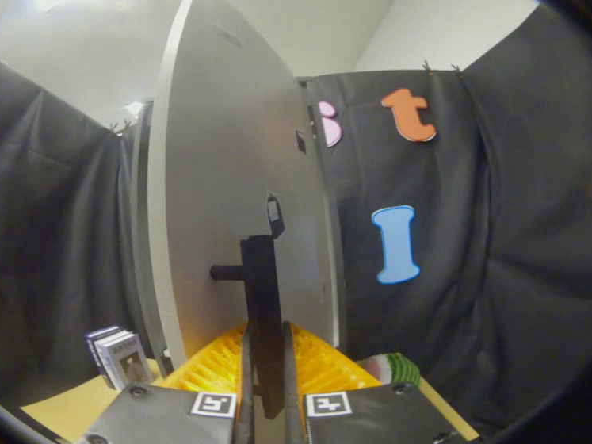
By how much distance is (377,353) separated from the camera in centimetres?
82.9

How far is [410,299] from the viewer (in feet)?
2.679

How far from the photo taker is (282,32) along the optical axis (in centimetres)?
158.1

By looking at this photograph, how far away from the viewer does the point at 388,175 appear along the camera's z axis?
0.854 metres

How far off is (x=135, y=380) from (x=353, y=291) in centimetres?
82.7

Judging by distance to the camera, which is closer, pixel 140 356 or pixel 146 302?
pixel 146 302

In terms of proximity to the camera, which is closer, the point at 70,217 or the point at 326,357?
the point at 326,357

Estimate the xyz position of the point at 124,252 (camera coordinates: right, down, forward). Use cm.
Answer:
(-74.4, 15.7, 95.3)

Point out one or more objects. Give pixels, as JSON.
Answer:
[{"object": "cabinet door", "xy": [220, 185]}, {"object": "tan bench", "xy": [77, 407]}]

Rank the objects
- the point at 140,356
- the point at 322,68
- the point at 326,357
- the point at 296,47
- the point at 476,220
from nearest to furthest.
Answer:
the point at 326,357, the point at 140,356, the point at 476,220, the point at 296,47, the point at 322,68

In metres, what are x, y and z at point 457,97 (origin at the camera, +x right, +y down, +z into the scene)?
(0.677, -0.575, 0.789)

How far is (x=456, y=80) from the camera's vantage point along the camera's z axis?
0.791m

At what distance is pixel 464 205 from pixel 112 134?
1.565m

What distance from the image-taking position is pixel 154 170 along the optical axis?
4.75 inches

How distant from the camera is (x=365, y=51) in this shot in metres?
1.882

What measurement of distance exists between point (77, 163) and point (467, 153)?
1.518 metres

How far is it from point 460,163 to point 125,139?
1496mm

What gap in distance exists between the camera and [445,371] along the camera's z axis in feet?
2.560
